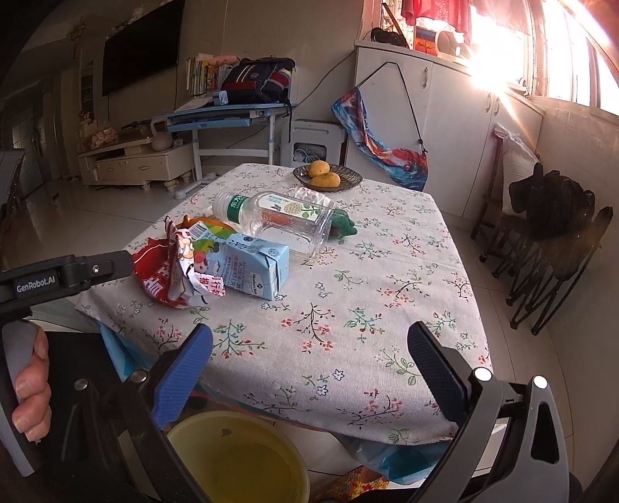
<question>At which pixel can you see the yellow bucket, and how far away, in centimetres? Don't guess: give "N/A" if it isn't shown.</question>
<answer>(236, 457), 35.9 centimeters</answer>
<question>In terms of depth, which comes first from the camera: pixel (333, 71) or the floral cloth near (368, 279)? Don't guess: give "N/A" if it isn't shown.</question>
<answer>The floral cloth near (368, 279) sits closer.</answer>
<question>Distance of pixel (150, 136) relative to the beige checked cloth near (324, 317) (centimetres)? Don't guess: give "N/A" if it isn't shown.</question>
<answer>N/A</answer>
